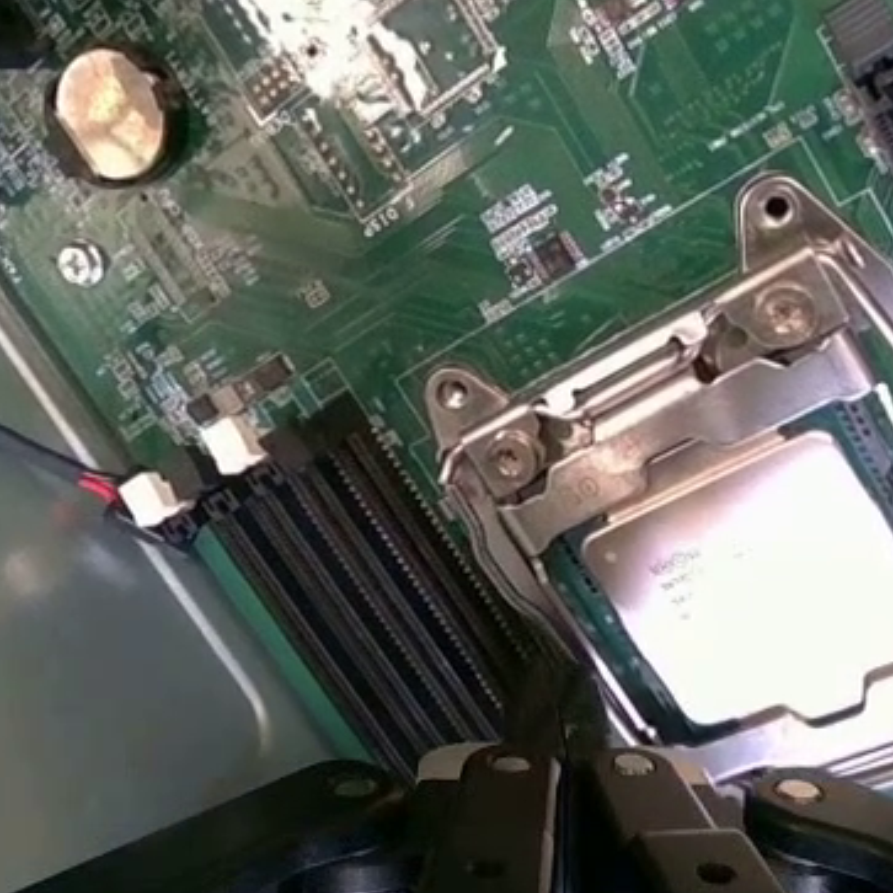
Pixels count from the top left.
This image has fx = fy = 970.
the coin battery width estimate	22 millimeters
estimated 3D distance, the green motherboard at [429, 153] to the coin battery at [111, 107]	52 millimeters
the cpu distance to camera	144 millimeters
